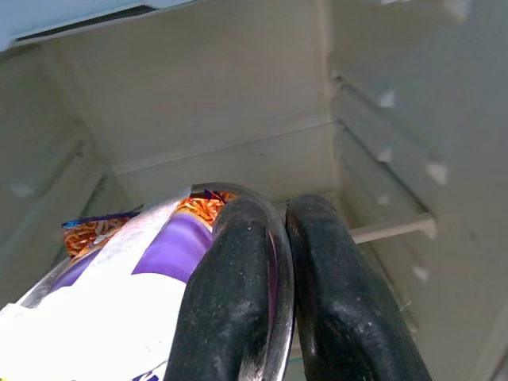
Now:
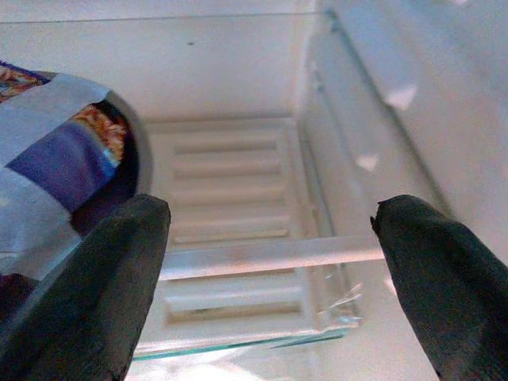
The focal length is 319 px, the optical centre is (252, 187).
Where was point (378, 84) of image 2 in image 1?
[370, 153]
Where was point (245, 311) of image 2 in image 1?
hidden
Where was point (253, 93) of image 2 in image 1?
[302, 176]
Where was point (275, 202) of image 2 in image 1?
hidden
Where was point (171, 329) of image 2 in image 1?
hidden
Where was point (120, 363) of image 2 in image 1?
on the gripper
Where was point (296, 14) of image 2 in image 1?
[319, 127]
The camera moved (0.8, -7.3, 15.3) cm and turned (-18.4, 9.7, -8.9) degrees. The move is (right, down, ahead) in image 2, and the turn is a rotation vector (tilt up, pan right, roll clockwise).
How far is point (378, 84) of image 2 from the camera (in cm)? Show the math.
Same point in image 1: (370, 153)
Lens distortion: small
Corrected for the turn = (370, 153) rotated by (18.4, -9.7, 8.9) degrees = (330, 63)
Disparity in x = 330 − 378 = -48 px
Pixels from centre = 330 − 252 = 78 px
Depth = (focal length × move right − pixels from centre × move ahead) ÷ disparity = (319 × 0.8 − 78 × 15.3) ÷ (-48) = (255.2 − 1193.4) ÷ (-48) = -938.2 ÷ (-48) = 19.5 cm
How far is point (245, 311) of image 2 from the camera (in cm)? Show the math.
Same point in image 1: hidden, so can't triangulate
Depth ≈ 25.9 cm
